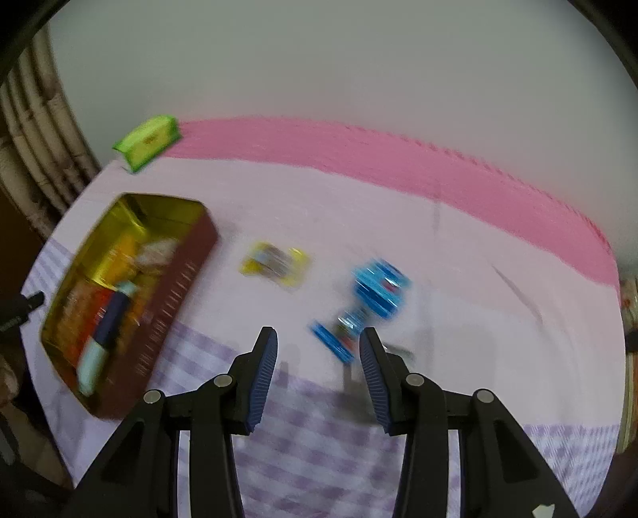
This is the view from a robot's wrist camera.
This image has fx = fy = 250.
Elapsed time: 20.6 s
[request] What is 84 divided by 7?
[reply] 12
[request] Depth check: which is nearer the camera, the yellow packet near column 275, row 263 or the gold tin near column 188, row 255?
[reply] The gold tin.
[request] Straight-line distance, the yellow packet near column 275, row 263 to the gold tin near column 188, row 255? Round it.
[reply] ~3 in.
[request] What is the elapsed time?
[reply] The elapsed time is 20.6 s.
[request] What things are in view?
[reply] Snack packets, an open tin, a tablecloth, a curtain and black gripper jaws
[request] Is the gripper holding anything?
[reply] No, its jaws are open and empty.
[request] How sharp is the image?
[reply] Slightly soft and blurry
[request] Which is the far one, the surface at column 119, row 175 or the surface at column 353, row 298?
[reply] The surface at column 119, row 175.
